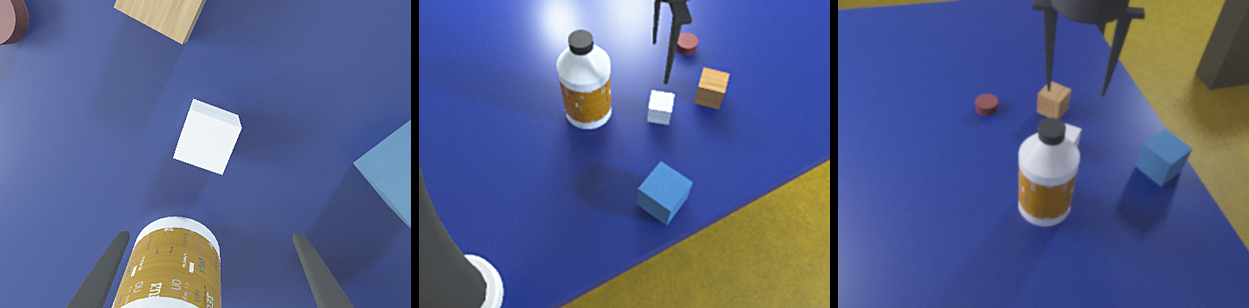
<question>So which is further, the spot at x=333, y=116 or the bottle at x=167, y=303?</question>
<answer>the spot at x=333, y=116</answer>
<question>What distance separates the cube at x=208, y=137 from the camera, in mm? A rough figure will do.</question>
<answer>204 millimeters</answer>
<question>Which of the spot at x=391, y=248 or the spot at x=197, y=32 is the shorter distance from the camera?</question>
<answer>the spot at x=197, y=32</answer>
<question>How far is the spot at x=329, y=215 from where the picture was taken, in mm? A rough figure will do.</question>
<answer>257 millimeters</answer>
